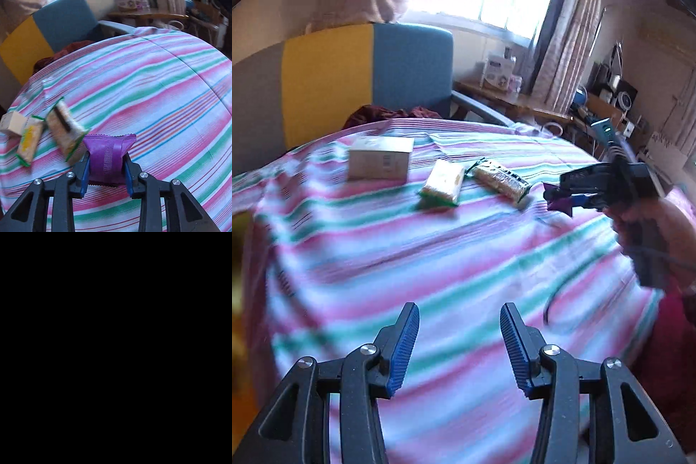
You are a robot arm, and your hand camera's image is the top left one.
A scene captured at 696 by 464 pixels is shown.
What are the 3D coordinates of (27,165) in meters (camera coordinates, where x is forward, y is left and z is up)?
(0.147, 0.174, -0.094)

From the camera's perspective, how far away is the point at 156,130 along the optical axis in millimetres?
139

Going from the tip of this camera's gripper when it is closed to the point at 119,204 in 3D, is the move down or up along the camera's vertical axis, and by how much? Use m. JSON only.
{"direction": "down", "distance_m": 0.060}

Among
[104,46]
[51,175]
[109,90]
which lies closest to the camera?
[51,175]

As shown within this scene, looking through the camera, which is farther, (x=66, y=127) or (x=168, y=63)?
(x=168, y=63)

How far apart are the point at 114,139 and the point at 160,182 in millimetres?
62

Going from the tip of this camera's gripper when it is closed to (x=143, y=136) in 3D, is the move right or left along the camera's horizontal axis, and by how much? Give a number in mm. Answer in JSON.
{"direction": "right", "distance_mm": 47}

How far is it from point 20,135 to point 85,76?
22.0 cm

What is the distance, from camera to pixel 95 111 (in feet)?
0.579

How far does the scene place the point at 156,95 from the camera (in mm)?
166

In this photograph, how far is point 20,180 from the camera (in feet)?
0.454

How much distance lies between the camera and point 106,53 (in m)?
0.264

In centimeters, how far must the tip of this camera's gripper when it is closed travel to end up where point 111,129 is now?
4.0

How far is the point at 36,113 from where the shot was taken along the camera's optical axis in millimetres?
217

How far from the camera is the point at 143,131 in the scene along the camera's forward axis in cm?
14.3

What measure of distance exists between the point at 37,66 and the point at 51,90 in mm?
348

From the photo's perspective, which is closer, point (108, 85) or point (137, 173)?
point (137, 173)

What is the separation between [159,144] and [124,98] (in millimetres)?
89

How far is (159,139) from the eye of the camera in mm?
132

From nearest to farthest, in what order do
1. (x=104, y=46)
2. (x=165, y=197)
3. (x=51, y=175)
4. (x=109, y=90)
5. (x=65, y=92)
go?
1. (x=165, y=197)
2. (x=51, y=175)
3. (x=109, y=90)
4. (x=65, y=92)
5. (x=104, y=46)

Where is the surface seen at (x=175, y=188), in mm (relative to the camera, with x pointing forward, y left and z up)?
(57, -44, -50)

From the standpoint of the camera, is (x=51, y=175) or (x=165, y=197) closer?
(x=165, y=197)

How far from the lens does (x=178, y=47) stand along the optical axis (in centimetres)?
22.5

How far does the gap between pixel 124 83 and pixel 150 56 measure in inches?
4.20

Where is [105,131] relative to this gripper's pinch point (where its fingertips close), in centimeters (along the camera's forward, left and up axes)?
(2.9, 0.5, 2.4)

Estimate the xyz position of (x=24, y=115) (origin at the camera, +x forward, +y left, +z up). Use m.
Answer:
(0.229, 0.254, 0.007)

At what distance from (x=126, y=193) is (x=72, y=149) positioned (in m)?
0.090
